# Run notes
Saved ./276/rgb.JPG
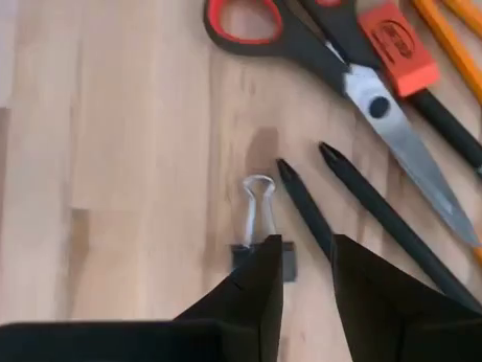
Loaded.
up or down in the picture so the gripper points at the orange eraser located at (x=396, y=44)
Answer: up
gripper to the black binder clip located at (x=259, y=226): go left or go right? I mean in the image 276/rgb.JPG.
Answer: left
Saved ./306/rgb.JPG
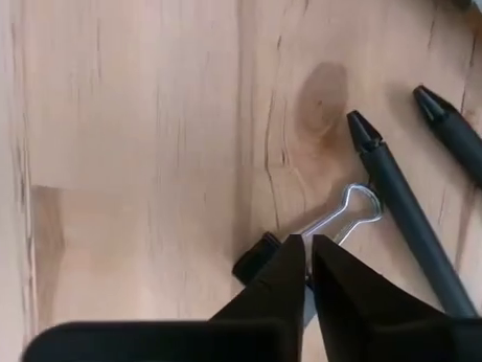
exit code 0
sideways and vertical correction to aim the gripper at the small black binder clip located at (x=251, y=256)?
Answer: 0.8in to the left / 0.4in down
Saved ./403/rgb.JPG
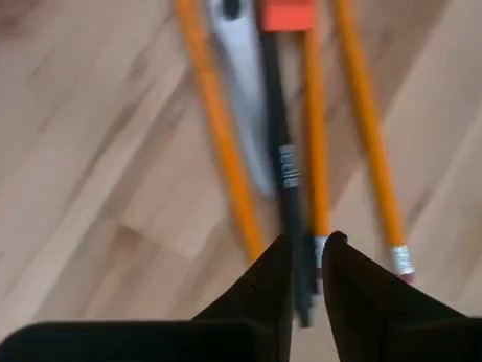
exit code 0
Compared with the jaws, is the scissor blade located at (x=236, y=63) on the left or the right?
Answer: left
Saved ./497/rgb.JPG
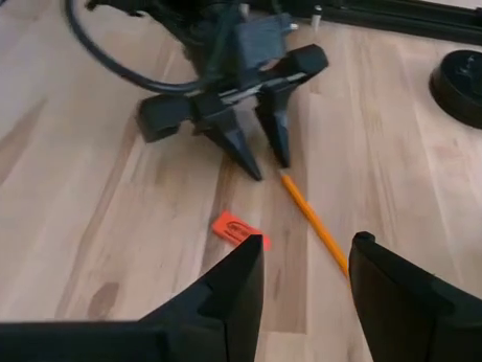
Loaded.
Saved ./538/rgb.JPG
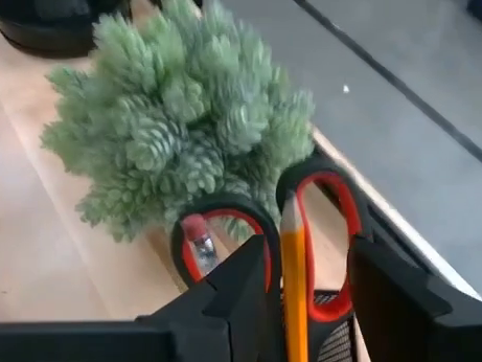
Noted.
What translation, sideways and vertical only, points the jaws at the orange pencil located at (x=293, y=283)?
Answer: 0.2in to the left / 0.6in down
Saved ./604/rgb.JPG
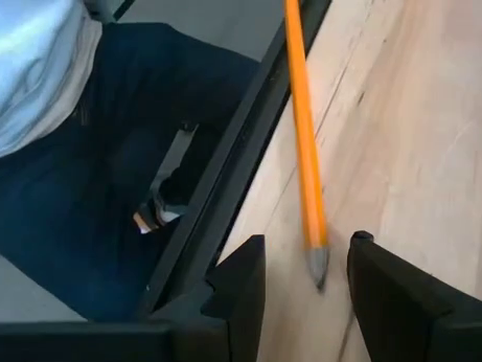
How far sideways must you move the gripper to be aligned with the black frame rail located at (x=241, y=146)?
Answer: 1.1in to the left
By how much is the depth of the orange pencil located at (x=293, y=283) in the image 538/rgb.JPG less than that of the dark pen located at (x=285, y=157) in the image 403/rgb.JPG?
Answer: 1.2in
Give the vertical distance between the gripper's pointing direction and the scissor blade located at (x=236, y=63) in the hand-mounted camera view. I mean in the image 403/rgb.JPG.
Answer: 2.2in up
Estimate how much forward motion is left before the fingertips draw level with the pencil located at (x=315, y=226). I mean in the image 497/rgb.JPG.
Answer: 6.9in
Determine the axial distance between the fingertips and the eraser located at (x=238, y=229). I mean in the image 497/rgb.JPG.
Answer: 6.3in
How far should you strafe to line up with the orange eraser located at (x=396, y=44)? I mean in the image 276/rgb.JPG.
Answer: 1.8in to the right
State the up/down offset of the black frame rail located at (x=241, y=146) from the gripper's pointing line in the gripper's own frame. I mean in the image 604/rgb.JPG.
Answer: 0.9in up
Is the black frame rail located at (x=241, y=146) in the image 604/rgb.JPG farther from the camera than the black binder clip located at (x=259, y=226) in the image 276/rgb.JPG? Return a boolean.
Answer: false
